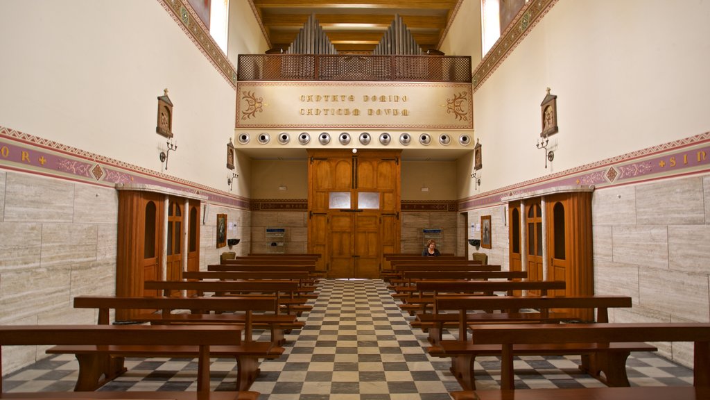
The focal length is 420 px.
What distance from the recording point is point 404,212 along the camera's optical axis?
1472 centimetres

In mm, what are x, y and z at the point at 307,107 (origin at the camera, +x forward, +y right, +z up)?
(12789, -1444, 2793)

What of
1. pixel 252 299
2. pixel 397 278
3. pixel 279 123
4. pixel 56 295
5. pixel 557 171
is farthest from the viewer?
pixel 279 123

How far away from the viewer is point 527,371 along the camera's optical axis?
4371 millimetres

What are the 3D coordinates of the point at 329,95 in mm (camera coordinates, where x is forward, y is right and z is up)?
(12820, -771, 3180)

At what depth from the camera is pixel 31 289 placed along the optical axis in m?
4.58

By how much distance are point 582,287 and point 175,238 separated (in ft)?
23.4

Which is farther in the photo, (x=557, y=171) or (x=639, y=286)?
(x=557, y=171)

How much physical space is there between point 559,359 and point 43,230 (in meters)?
6.08

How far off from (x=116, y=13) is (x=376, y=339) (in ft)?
20.0

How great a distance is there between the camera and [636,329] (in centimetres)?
275

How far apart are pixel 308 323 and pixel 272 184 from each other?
843cm

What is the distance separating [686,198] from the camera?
4605 mm

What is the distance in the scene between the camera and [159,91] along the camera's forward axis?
7.59 meters

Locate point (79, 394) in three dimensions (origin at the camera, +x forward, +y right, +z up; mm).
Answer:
(2518, -1649, -1164)

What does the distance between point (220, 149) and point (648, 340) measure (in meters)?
10.3

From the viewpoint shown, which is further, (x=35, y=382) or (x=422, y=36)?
(x=422, y=36)

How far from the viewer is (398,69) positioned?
12984 mm

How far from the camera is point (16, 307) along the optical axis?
14.3 ft

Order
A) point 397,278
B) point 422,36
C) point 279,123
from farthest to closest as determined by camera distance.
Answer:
point 422,36 → point 279,123 → point 397,278

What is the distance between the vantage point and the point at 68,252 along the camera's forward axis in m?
5.22

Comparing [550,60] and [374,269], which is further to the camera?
[374,269]

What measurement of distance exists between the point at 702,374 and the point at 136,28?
8.11 m
